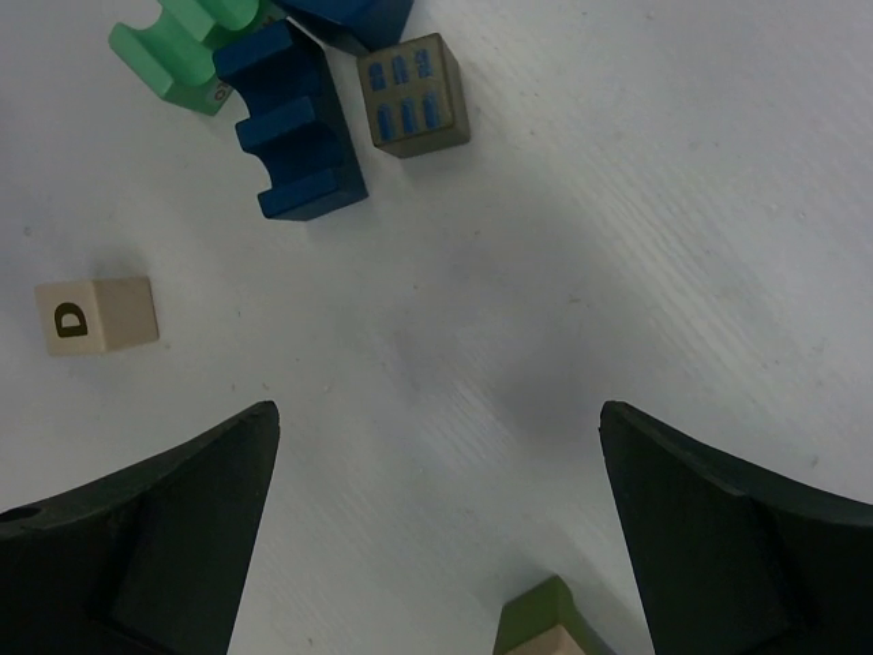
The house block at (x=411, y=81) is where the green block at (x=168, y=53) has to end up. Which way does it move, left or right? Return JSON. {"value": "right"}
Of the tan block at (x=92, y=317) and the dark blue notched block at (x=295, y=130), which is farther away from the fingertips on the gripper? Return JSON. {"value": "tan block"}
